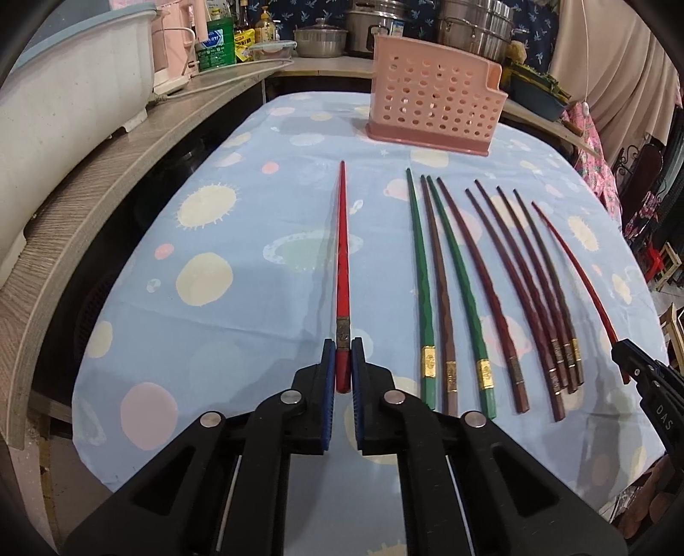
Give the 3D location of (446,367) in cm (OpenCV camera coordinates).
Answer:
(6.3, 5.5, 14.4)

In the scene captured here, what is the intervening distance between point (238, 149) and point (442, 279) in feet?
0.933

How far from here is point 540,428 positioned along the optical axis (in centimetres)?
11.6

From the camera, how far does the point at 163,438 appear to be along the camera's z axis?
0.108 m

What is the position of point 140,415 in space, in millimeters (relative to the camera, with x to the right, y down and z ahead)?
(-129, 89, 113)

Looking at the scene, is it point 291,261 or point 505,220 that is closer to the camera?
point 291,261

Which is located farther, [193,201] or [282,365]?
[193,201]

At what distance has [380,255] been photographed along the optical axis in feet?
0.640

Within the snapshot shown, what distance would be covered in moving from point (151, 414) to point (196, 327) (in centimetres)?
6.9

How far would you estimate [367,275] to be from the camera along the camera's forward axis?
0.604 feet

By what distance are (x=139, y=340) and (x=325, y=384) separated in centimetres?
15.3

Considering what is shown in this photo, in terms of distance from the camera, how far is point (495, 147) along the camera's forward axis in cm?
34.6

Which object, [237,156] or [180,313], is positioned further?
[237,156]

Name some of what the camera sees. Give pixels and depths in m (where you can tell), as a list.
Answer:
- wooden counter (86,188)
- light blue cloth (240,239): 0.200 m
- pink perforated utensil holder (432,107): 0.270 m
- red chopstick (342,256): 0.178 m

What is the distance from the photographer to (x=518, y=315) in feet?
0.552

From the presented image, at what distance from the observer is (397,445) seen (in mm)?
61

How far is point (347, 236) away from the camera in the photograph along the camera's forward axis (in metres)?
0.205

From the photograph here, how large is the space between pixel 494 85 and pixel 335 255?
0.355m
